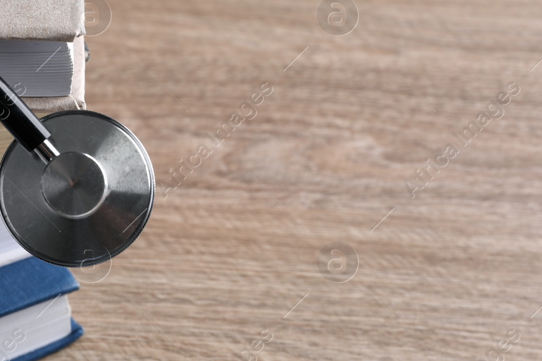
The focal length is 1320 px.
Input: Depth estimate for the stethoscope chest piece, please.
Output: 37.4 centimetres
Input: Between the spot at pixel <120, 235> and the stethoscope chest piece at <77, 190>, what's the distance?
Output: 1.8 centimetres
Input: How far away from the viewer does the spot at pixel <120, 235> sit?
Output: 37.8 centimetres
